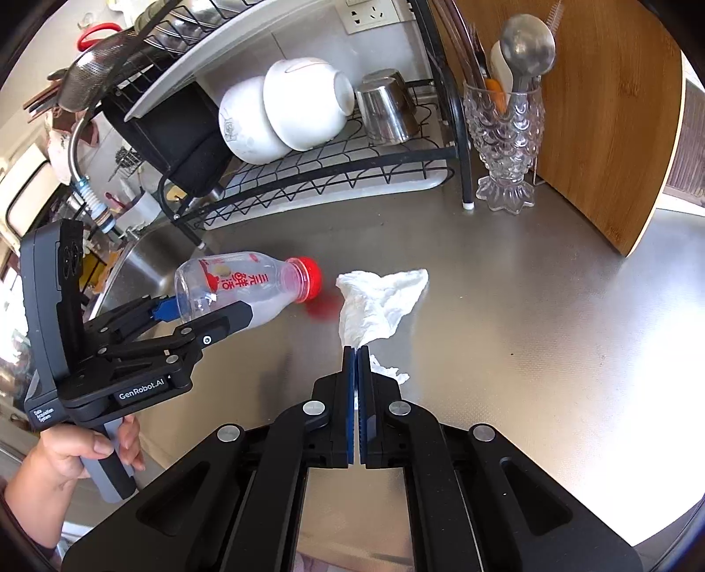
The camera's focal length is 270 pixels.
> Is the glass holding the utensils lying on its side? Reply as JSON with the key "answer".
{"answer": "no"}
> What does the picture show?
Two black grippers, one of them held by a hand, work over a metal kitchen counter near a dish rack.
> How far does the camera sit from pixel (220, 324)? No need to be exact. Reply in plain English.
Somewhere near 0.15 m.
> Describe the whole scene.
A metal kitchen counter is seen from a gripper whose black jaws reach in from the bottom, pointing at a crumpled white tissue or cloth. On the left, a person's hand holds another black gripper beside a clear plastic container with a red cap. Behind them are a black wire dish rack with white bowls and a metal cup, a glass of utensils and a wooden board.
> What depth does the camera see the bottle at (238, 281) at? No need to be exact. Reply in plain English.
It's about 0.17 m away.
